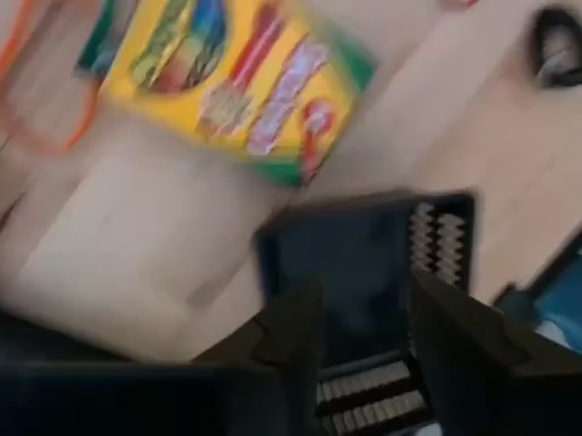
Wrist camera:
Left of the end effector or right of it, where's the yellow-and-green cardboard crayon box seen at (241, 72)? left
how far ahead along the gripper direction is the yellow-and-green cardboard crayon box 8 centimeters
Measure how far the yellow-and-green cardboard crayon box sits above or below the gripper's centerline in the wrist view. 6 centimeters up
